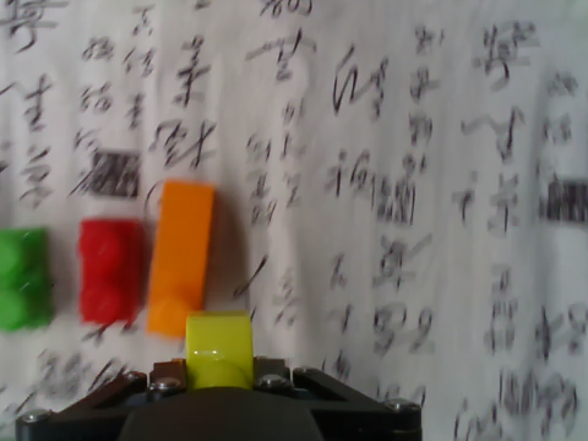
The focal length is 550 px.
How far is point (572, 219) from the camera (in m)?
0.37
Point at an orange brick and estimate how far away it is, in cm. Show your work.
Pixel: (178, 276)
Edges: (170, 336), (189, 182)
Apparent size = √((189 − 170)² + (336 − 182)²) = 155 px
Physical size ≈ 9.2 cm
Depth = focal length × physical size ÷ apparent size = 550 × 9.2 ÷ 155 = 32.6 cm
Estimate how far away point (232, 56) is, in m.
0.35
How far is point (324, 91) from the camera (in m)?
0.36
